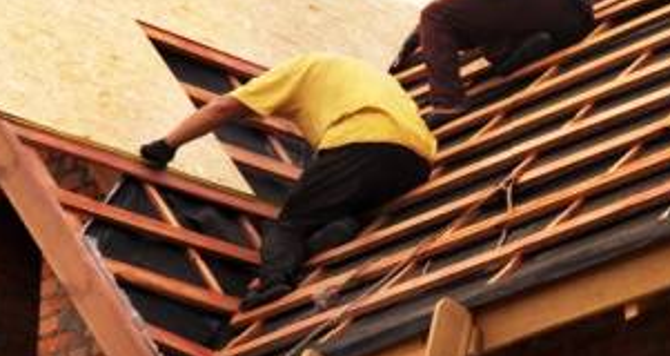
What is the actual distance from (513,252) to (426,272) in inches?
25.8

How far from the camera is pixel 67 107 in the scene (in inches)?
499

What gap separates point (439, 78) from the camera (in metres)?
12.6

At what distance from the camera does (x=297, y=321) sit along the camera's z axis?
11.6 metres

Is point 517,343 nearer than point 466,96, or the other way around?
point 517,343

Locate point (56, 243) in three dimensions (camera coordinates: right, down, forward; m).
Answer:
(-1.13, 0.27, 12.12)

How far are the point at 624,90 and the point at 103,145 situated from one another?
2300 mm

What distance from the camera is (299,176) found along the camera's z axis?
42.7 feet

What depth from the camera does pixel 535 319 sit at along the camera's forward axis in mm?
10088

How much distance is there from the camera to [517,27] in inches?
497

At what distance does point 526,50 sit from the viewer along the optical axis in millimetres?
12574

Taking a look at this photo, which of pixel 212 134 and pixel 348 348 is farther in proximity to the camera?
pixel 212 134

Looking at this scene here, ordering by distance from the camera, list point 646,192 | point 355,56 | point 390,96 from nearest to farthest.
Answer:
point 646,192, point 390,96, point 355,56

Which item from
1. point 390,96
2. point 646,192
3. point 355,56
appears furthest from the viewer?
point 355,56

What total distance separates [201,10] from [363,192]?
2.58 metres

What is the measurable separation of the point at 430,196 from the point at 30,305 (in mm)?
2686

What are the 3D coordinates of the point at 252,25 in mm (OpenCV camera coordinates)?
(-402, -746, 14537)

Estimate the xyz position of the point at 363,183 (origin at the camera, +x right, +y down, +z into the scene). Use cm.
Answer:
(12, 2, 1209)

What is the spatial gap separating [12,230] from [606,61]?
3.29 m

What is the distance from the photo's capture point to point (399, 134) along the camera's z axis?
12.1m

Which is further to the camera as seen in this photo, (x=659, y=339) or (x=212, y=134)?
(x=212, y=134)

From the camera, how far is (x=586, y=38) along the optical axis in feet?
41.1

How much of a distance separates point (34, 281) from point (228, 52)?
55.6 inches
